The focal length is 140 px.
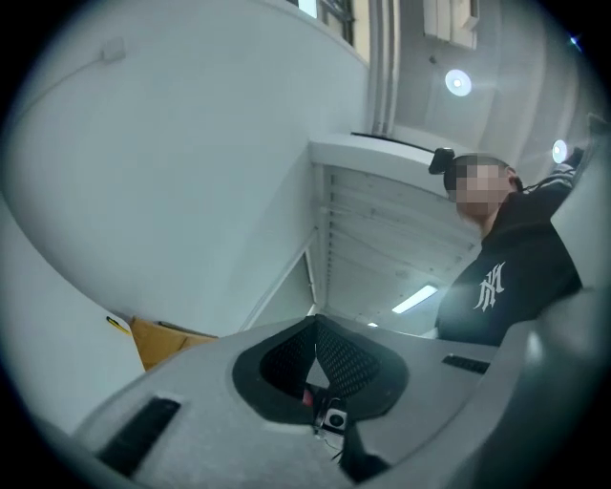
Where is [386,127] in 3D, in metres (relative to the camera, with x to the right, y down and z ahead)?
(1.624, -2.360, 2.238)

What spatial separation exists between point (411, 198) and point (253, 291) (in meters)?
1.876

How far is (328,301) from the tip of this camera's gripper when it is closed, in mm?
5485

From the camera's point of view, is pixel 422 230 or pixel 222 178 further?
pixel 422 230

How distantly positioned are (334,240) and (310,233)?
590mm

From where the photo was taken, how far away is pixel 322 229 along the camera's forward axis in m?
2.074

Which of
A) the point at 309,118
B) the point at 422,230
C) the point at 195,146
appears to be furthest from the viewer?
the point at 422,230

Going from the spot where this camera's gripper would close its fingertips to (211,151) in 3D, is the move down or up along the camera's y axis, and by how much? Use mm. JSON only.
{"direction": "up", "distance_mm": 504}

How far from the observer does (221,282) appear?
37.03 inches

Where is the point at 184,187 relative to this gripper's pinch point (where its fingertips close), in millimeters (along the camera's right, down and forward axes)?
(-569, -311, 416)

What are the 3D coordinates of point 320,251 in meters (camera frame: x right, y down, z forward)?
(0.242, 0.144, 2.464)

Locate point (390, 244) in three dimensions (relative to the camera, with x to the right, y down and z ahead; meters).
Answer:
(1.179, 0.023, 1.841)

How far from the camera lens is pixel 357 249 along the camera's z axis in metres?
2.297

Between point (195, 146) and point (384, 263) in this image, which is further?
point (384, 263)

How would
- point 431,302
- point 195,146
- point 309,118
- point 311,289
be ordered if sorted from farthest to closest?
1. point 311,289
2. point 431,302
3. point 309,118
4. point 195,146

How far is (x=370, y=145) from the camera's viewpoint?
102.7 cm

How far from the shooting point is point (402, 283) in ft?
7.357

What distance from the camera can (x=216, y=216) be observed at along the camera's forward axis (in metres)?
0.736

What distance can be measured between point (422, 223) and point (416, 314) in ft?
8.456

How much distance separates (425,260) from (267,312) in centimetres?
256.5

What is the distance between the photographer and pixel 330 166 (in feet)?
4.868

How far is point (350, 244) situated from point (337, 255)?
1.614ft

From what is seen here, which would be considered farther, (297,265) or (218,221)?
(297,265)

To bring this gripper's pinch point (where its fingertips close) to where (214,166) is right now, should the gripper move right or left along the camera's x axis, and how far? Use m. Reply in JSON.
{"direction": "left", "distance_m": 0.475}

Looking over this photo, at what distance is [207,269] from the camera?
80.2 cm

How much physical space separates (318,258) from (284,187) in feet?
5.636

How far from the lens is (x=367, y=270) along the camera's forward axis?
256.6 cm
